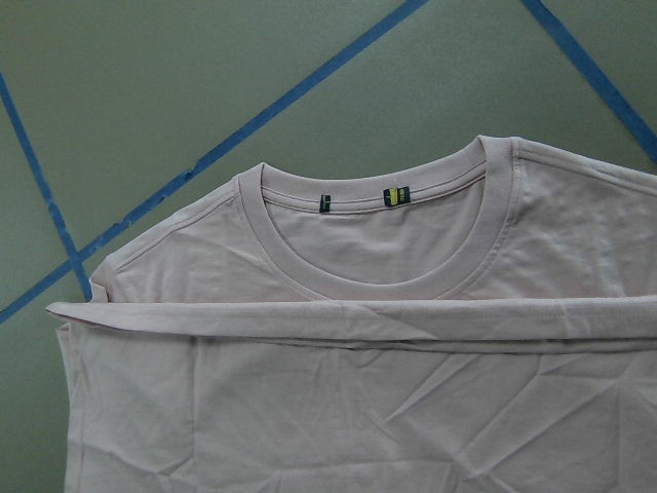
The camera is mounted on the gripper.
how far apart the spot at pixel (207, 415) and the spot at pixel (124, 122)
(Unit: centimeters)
24.7 cm

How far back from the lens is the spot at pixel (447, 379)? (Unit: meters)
0.298 m

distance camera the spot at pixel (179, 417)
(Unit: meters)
0.351 m

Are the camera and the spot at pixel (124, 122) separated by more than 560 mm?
No

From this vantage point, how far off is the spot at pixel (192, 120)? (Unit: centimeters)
37.7 cm

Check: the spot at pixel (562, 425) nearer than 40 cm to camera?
Yes

